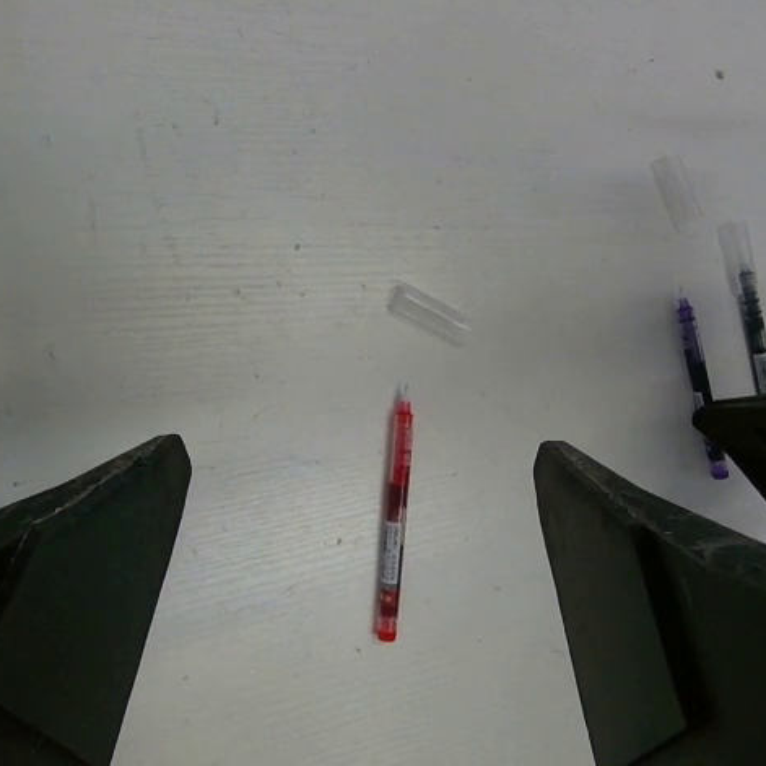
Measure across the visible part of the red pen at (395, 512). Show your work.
True size ~ 12.4 cm
Edges: (385, 641), (405, 385)
Size in the image = sqrt((405 - 385)**2 + (641 - 385)**2) = 257 px
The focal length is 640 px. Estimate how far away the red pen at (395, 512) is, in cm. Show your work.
Depth = focal length * true size / size in the image = 640 * 12.4 / 257 = 30.9 cm
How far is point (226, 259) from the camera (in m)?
0.277
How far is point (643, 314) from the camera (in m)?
0.370
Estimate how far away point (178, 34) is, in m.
0.265
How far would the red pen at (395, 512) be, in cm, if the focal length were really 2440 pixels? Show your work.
Depth = focal length * true size / size in the image = 2440 * 12.4 / 257 = 117.7 cm
